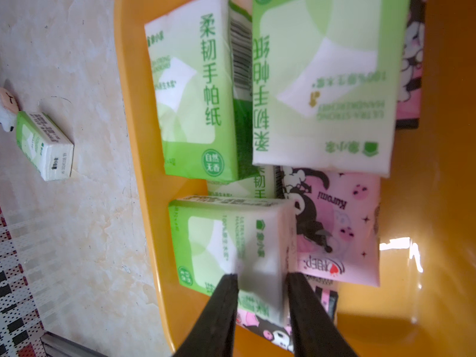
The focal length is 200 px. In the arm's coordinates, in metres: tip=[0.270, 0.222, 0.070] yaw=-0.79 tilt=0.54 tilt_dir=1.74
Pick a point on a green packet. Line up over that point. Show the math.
Green packet: at (220, 241)
Spot straight below the gripper: (259, 290)
Offset right in the image ≈ -0.023 m
Offset up in the image ≈ 0.018 m
Image right, in the arm's axes = (cos(yaw), sin(yaw)) = (cos(-0.79), sin(-0.79)) = (0.704, -0.710)
Image up, in the arm's axes = (-sin(yaw), cos(yaw)) = (0.710, 0.704)
Move = offset right · image right + offset up · image up = -0.023 · (0.704, -0.710) + 0.018 · (0.710, 0.704) = (-0.003, 0.029) m
Goal = tip + move = (0.270, 0.222) + (-0.003, 0.029) = (0.267, 0.251) m
Length of the move = √((-0.003)² + 0.029²) = 0.029 m
Already lined up (within 0.02 m)? 0.029 ≥ 0.02, so no
